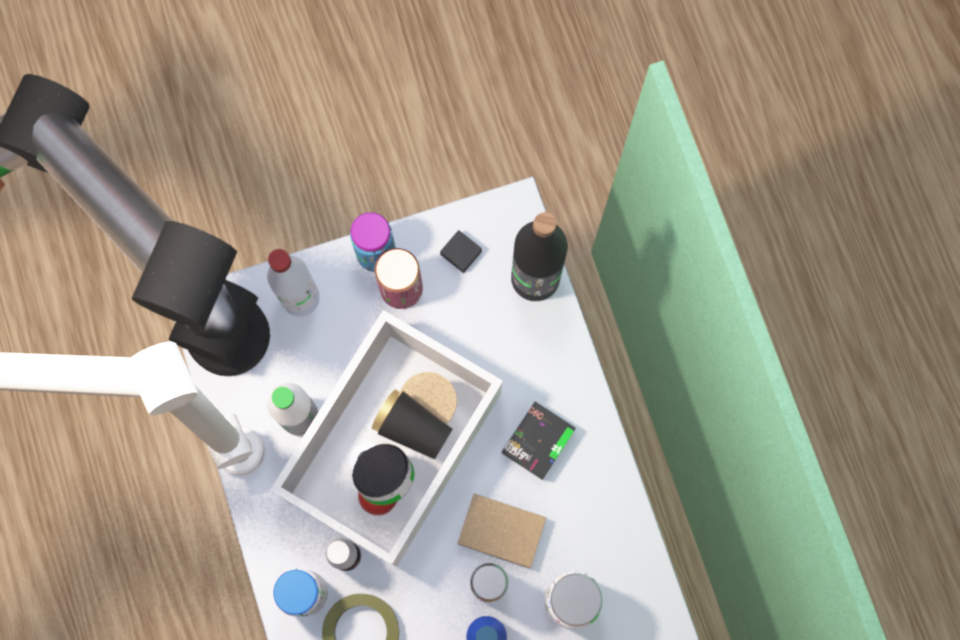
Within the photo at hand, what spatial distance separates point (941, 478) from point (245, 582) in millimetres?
1393

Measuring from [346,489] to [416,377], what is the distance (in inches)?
7.98

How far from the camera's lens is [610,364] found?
9.104 feet

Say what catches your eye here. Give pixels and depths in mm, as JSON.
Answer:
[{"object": "box", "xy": [538, 440], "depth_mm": 2026}, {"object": "can", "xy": [383, 474], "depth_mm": 1940}]

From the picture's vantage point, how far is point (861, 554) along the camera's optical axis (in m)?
2.70

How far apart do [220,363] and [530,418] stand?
1.539 feet

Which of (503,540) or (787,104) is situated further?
(787,104)

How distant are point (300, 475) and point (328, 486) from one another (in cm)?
4.8

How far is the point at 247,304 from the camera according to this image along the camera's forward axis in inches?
76.58

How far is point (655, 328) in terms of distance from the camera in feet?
7.90

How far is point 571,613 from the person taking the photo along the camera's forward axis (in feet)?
6.19

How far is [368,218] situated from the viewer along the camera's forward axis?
1.99m

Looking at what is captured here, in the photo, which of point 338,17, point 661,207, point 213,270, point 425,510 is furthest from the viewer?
point 338,17

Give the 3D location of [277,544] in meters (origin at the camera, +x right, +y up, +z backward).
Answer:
(-0.299, -0.331, -2.022)

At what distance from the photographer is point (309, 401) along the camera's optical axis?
6.368ft

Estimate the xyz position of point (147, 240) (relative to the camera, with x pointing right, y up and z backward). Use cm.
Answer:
(-40.8, 9.7, -168.0)

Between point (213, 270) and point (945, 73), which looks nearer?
point (213, 270)

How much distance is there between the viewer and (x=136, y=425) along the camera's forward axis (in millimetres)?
2747
